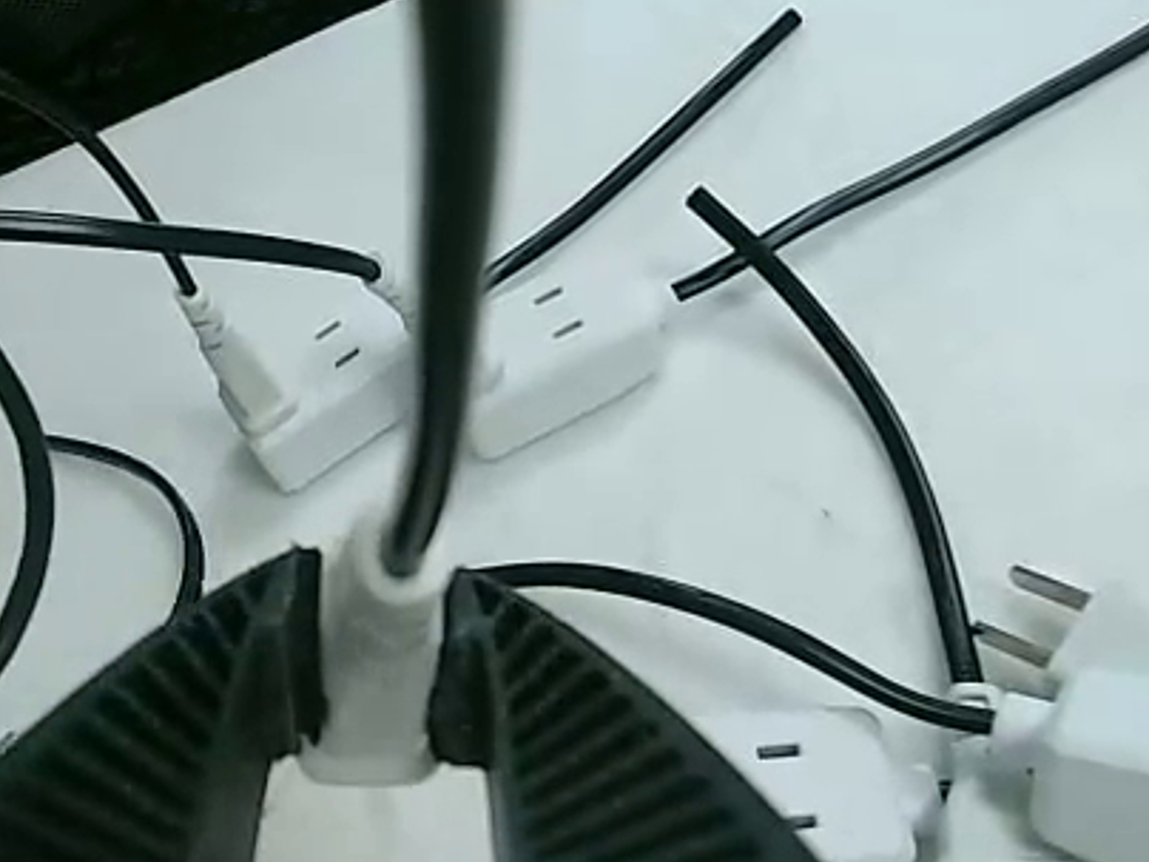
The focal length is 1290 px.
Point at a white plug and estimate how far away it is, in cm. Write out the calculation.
Location: (373, 718)
Opposite edges: (322, 643), (438, 652)
Apparent span = √((438 - 322)² + (652 - 643)²) = 116 px
Real span ≈ 1.1 cm
Distance = focal length × real span / apparent span = 1290 × 1.1 / 116 = 12.2 cm
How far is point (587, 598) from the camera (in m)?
0.26
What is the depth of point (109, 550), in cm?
32.0
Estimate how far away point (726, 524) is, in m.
0.26
